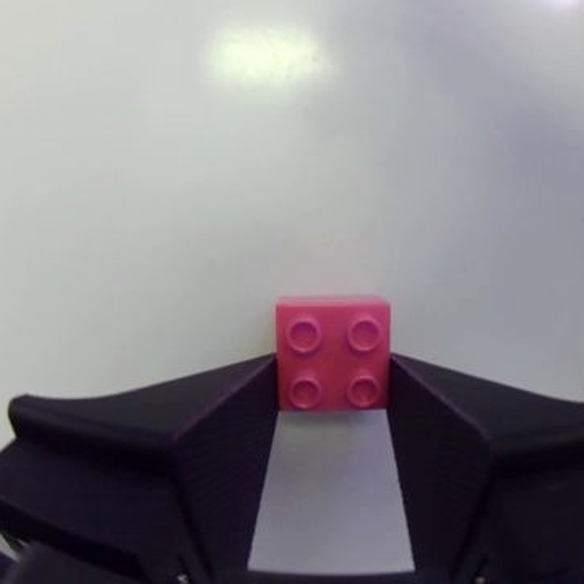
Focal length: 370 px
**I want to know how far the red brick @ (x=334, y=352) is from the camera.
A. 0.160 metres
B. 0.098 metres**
B.

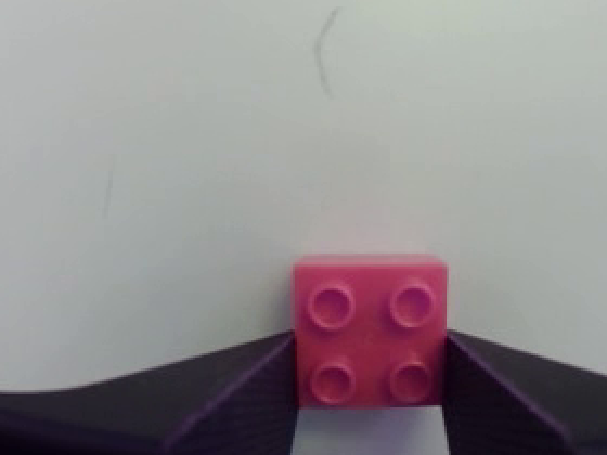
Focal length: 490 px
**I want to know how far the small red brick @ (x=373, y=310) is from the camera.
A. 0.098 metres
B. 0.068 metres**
A.

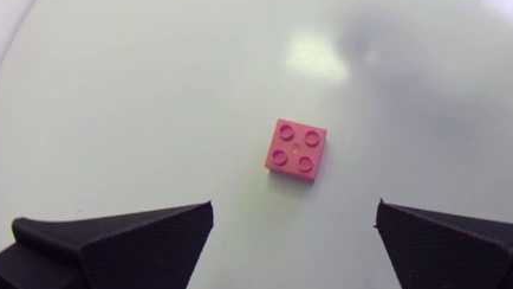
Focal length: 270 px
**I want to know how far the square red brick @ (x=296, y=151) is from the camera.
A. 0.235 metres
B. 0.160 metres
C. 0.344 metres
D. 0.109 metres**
B.

